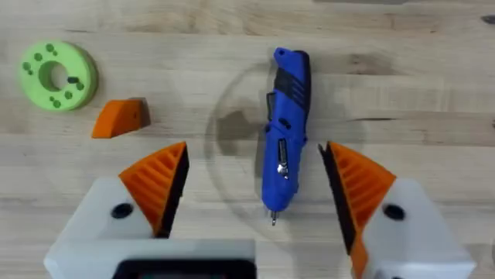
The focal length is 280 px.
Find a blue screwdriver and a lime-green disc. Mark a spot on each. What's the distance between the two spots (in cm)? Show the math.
Blue screwdriver: pixel (282, 132), depth ≈ 34.3 cm
Lime-green disc: pixel (57, 75), depth ≈ 37.2 cm
Offset in the image plane ≈ 30.2 cm
Depth offset = 37.2 - 34.3 = 2.9 cm
Straight-line distance = √(offset in the image plane² + depth offset²) = √(30.2² + 2.9²) = 30.3 cm
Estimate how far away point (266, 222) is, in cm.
40.1
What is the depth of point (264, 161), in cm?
35.7
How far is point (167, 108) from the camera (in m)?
0.38
